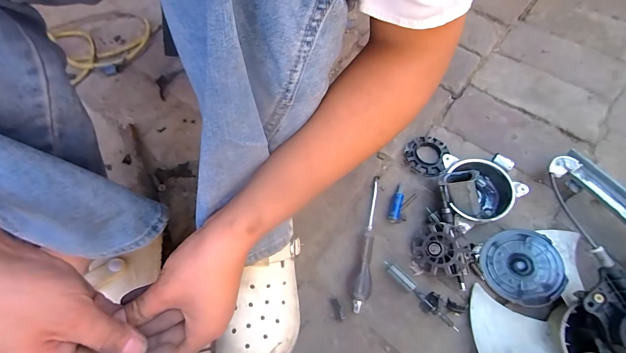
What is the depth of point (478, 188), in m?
0.452
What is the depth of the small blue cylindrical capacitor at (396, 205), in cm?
50.6
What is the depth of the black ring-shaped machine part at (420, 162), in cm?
54.4
